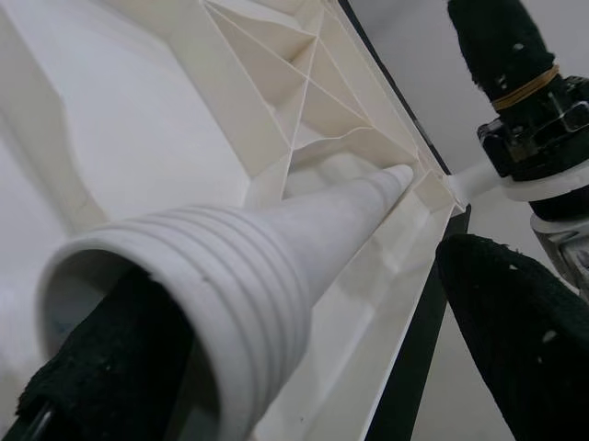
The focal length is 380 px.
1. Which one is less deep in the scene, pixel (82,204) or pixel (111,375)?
Pixel (111,375).
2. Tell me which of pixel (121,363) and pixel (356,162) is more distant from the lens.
Pixel (356,162).
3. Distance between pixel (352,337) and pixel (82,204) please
16.5cm.
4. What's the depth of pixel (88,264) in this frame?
6.4cm.
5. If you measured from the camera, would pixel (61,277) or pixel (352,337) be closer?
Pixel (61,277).
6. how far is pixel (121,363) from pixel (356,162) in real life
30.5cm.
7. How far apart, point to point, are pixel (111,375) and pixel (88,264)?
2.0cm.
